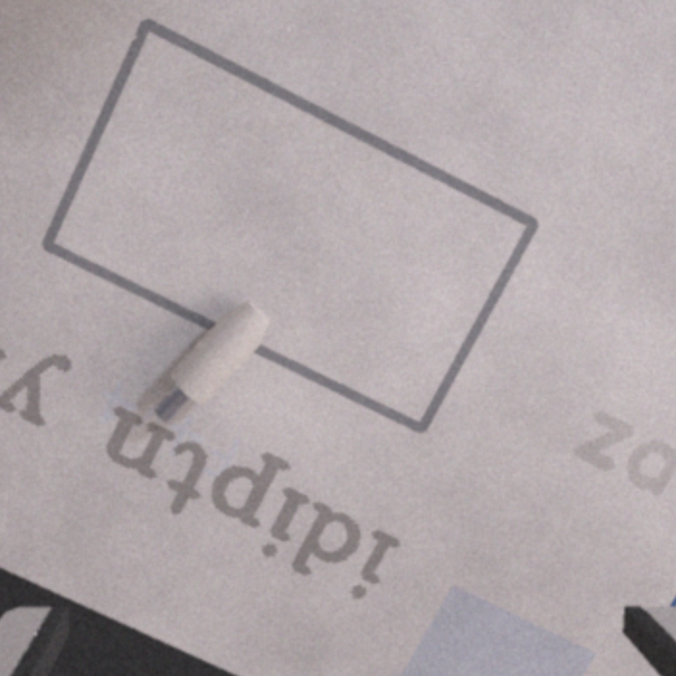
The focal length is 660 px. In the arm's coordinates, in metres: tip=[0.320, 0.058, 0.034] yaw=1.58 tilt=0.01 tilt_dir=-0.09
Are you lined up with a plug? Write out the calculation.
Plug: at (214, 359)
Where the gripper would land: (311, 426)
Gap right in the image ~ -0.025 m
Gap up in the image ~ 0.021 m
Image right, in the arm's axes = (cos(yaw), sin(yaw)) = (cos(1.58), sin(1.58)) = (-0.009, 1.000)
Image up, in the arm's axes = (-sin(yaw), cos(yaw)) = (-1.000, -0.009)
Move = gap right * image right + gap up * image up = -0.025 * (-0.009, 1.000) + 0.021 * (-1.000, -0.009) = (-0.021, -0.025) m
Target = tip + move = (0.320, 0.058) + (-0.021, -0.025) = (0.299, 0.033) m
Length of the move = sqrt((-0.021)**2 + (-0.025)**2) = 0.033 m
Lined up (within 0.02 m)? 0.033 >= 0.02, so no
